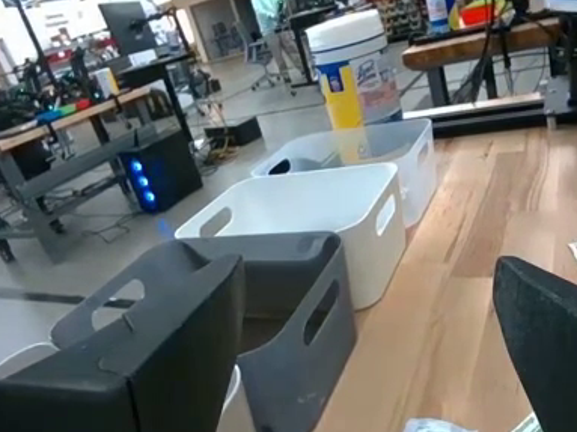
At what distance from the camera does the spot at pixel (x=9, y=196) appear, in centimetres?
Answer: 319.9 cm.
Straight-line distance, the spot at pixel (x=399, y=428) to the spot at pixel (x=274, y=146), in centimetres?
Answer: 394.4 cm.
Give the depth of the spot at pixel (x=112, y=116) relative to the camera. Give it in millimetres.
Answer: 3631 mm.
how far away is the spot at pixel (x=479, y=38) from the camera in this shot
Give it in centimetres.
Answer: 161.8 cm.
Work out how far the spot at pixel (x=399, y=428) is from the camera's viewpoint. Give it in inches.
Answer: 11.7 in.
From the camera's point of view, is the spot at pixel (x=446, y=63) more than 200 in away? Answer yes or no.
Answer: No.
